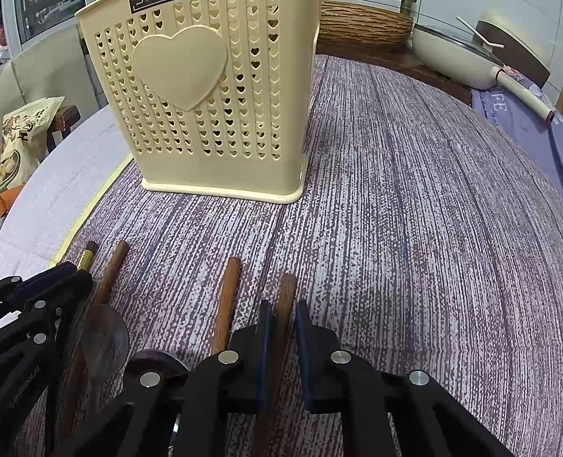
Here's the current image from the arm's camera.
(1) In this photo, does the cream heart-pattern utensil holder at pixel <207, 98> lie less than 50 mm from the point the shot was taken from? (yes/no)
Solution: no
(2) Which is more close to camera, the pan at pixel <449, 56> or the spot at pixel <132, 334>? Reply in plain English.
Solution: The closer one is the spot at pixel <132, 334>.
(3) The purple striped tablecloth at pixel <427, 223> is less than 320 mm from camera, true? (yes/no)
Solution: yes
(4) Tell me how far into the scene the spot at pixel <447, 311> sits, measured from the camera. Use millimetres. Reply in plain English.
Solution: 124 mm from the camera.
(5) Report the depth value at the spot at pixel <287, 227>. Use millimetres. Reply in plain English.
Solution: 164 mm.
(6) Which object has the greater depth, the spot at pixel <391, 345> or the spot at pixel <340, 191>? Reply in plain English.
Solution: The spot at pixel <340, 191> is farther.
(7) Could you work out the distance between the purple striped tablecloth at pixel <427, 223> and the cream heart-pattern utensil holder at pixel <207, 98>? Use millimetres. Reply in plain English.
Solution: I'd say 168 mm.
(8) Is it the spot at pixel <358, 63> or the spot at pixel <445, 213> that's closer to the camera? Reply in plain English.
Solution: The spot at pixel <445, 213> is closer.
